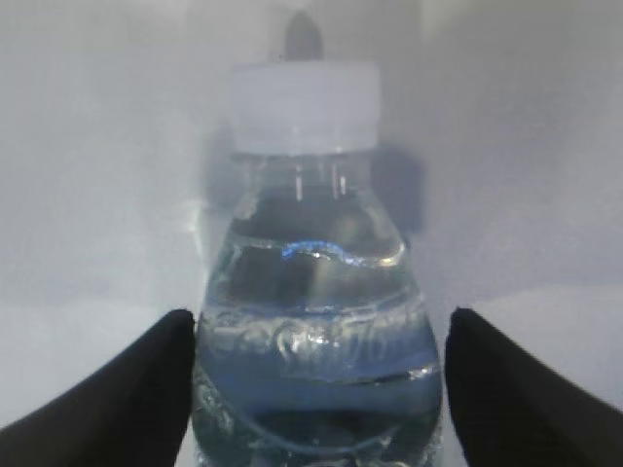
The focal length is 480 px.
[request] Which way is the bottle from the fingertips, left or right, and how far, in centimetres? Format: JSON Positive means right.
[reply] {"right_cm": -0.9}
